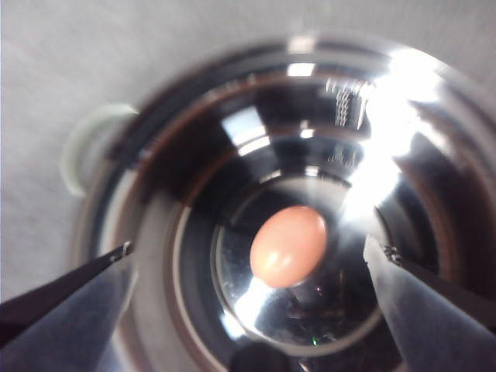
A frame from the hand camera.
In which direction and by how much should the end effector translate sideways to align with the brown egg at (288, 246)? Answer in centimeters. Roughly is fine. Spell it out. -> two centimetres to the right
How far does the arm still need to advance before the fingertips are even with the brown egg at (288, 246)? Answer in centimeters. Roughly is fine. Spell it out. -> seven centimetres
